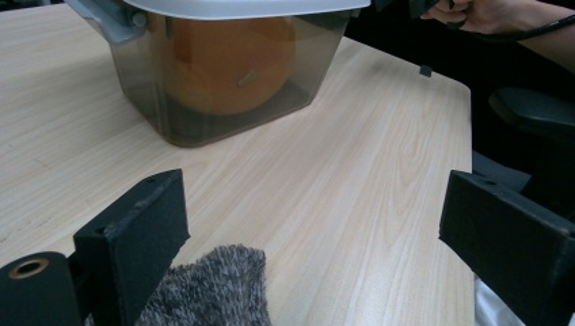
Measured in 3D, the distance from the spot at pixel (163, 234) to the spot at pixel (311, 224) is 6.6 inches.
The z-distance from the camera to the spot at pixel (425, 185) is 11.7 inches.
distance from the spot at pixel (355, 281) to the spot at pixel (425, 185) is roughly 5.7 inches
The distance between the lens and the spot at pixel (311, 224) is 9.2 inches.
In the depth comparison of the spot at pixel (163, 234) and the spot at pixel (270, 55), the closer one is the spot at pixel (163, 234).
The depth of the spot at pixel (345, 211) is 9.9 inches.
The depth at the spot at pixel (95, 40) is 14.7 inches.
The spot at pixel (355, 281) has a depth from the camera of 8.1 inches.
